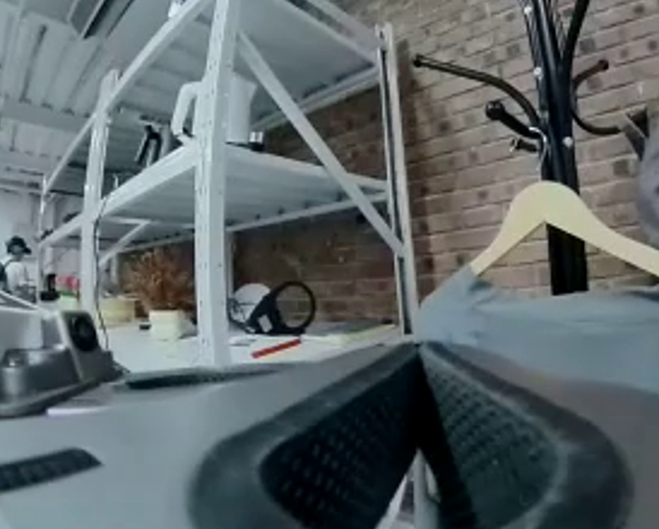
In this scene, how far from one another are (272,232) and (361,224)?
1.618 feet

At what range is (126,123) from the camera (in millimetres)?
1439

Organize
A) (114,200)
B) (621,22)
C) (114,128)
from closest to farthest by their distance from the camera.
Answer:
(621,22)
(114,200)
(114,128)

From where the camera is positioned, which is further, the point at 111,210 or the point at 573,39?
the point at 111,210

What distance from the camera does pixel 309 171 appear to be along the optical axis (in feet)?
2.760

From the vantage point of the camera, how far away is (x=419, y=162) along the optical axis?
1078 millimetres

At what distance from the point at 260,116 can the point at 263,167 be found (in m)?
0.853

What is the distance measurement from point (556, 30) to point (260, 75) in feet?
1.917

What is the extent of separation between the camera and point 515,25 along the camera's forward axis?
0.804 m

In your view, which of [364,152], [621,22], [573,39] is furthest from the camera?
[364,152]

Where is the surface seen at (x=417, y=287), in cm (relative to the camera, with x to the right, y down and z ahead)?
(26.9, 7.6, 112.2)

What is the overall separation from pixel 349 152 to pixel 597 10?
94.2 centimetres

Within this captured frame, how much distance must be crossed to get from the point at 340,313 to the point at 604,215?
93.8 centimetres

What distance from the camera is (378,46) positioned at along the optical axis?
40.27 inches

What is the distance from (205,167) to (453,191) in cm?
69.9

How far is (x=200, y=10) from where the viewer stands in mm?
765

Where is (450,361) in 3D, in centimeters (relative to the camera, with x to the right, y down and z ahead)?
(3.4, 2.9, 10.2)

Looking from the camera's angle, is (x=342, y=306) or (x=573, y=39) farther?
(x=342, y=306)

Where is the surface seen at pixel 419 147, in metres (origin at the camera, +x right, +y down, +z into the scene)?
(0.279, -0.364, 1.074)

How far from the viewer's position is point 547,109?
1.235ft

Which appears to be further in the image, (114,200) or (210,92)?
(114,200)

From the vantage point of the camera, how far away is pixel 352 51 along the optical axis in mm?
1002

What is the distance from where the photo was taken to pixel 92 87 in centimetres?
300.4
